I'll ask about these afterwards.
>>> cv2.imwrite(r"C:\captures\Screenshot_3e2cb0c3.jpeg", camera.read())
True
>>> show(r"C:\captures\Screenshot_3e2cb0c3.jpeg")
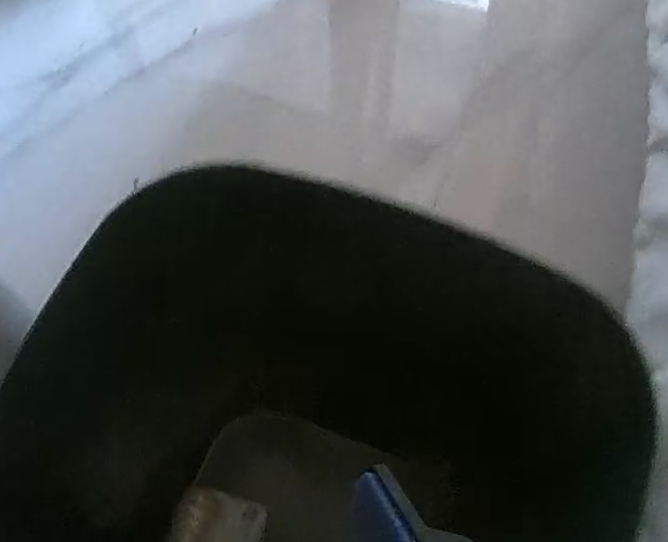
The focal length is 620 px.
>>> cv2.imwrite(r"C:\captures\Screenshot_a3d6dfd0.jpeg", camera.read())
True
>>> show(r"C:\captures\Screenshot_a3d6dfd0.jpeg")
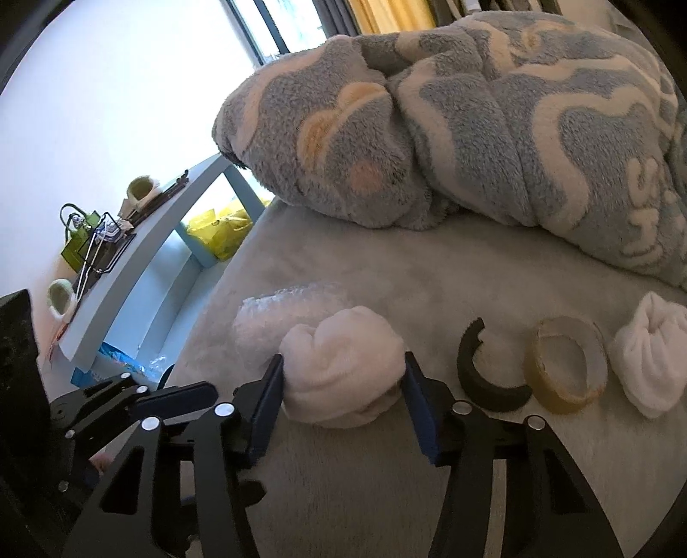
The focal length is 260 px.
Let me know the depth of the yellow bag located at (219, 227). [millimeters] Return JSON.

{"answer_mm": 1061}

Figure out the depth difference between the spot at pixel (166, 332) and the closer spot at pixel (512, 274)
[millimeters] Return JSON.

{"answer_mm": 818}

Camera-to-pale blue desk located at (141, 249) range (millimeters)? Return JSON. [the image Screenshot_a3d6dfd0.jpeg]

{"answer_mm": 437}

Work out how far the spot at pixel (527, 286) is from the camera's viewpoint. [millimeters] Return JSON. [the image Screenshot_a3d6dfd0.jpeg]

{"answer_mm": 136}

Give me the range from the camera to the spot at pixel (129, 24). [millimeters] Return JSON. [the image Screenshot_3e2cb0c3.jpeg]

{"answer_mm": 673}

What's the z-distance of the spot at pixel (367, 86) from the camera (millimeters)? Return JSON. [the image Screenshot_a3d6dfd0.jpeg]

{"answer_mm": 134}

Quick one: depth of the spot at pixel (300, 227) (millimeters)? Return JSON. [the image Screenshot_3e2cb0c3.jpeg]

{"answer_mm": 244}

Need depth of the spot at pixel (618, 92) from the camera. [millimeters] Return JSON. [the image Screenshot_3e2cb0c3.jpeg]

{"answer_mm": 659}

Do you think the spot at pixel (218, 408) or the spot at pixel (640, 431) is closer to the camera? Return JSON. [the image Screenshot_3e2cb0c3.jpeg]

{"answer": "spot at pixel (640, 431)"}

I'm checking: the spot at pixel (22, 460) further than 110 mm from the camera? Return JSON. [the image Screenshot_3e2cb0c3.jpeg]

{"answer": true}

